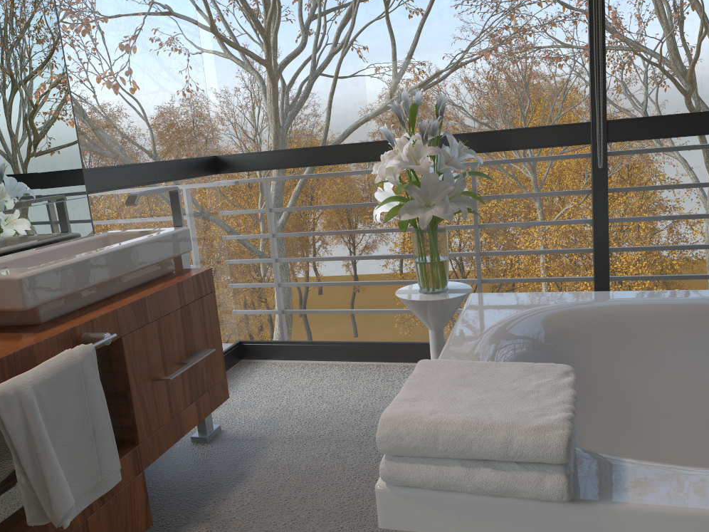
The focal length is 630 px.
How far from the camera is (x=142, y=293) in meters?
1.88

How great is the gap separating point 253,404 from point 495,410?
1.88 meters

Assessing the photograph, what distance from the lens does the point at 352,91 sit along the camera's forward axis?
5.10 m

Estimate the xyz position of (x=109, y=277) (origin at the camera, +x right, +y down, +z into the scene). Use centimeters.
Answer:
(-69, 3, 178)

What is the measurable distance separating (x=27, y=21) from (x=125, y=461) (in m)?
1.43

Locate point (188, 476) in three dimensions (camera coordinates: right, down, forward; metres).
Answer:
(-0.58, 0.73, 2.22)

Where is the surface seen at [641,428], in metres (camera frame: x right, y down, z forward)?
(0.87, 0.49, 1.92)

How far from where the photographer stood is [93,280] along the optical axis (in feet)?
5.65

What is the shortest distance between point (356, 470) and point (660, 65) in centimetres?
1236

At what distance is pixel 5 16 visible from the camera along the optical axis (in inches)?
76.2

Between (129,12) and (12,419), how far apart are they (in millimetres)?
4293

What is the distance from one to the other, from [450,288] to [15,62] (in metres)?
1.71

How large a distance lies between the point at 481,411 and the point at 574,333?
1059mm

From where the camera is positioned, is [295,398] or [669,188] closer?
[295,398]

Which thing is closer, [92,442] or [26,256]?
[92,442]

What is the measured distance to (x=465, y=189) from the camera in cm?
256

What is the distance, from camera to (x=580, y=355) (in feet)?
6.52

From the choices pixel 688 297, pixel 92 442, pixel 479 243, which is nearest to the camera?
pixel 92 442

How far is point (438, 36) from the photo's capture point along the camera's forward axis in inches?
183

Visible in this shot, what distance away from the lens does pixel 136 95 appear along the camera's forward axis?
4795 mm

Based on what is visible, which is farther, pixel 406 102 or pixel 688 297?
pixel 406 102

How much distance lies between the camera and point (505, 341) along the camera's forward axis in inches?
72.3

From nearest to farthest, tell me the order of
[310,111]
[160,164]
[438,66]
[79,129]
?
[160,164], [438,66], [310,111], [79,129]
